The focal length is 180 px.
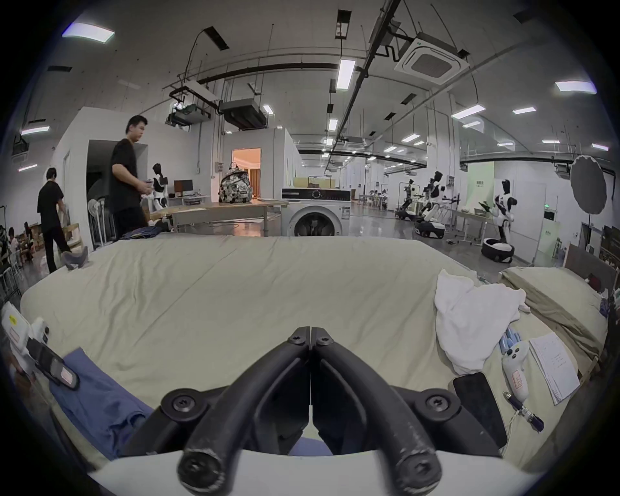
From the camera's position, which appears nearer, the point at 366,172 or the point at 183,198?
the point at 183,198

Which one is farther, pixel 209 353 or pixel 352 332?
pixel 352 332

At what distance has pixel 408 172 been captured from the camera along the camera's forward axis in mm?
6342

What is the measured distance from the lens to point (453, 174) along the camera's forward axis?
4.84 meters

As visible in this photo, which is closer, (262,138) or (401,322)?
(401,322)

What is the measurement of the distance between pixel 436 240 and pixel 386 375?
423.8 centimetres

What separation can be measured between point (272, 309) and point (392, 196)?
753.7 centimetres

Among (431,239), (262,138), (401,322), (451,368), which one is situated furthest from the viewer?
(262,138)

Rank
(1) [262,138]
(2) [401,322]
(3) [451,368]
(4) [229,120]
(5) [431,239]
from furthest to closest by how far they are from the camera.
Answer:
1. (1) [262,138]
2. (4) [229,120]
3. (5) [431,239]
4. (2) [401,322]
5. (3) [451,368]

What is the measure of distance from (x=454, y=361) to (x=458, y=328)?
8.9cm

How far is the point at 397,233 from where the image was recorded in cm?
408.5

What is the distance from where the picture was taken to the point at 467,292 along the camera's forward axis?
0.39 m

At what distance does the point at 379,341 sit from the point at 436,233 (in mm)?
4289

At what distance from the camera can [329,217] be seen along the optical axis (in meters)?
1.52

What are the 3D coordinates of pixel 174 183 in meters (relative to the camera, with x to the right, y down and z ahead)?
(-3.954, -1.885, 4.205)

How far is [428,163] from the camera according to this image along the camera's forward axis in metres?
5.38

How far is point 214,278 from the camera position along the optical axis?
0.52 m

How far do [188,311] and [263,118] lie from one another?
22.044 ft

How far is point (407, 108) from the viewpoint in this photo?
5613mm

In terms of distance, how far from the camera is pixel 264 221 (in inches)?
60.50

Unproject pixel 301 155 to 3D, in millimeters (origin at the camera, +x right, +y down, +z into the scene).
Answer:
(-350, -3986, 7236)

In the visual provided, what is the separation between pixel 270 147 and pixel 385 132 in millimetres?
4943

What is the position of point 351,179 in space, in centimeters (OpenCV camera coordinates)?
(168.6, -278.9, 700.4)
